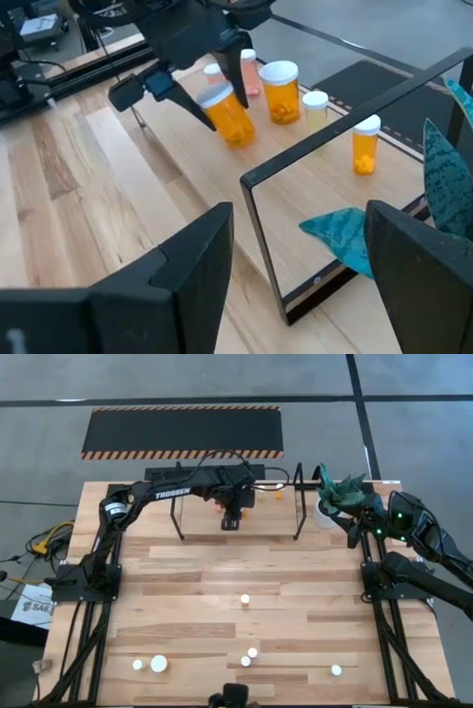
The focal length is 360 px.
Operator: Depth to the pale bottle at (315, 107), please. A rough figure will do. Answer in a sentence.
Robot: Looking through the camera, the pale bottle at (315, 107) is about 15 inches away.
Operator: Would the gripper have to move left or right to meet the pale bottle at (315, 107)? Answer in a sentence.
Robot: To line up with the pale bottle at (315, 107), the gripper must shift right.
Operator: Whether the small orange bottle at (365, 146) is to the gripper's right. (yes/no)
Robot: yes
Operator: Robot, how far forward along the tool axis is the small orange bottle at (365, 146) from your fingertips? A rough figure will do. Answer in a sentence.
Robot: Projected onto the approach axis, the distance from the fingertips to the small orange bottle at (365, 146) comes to 9 inches.
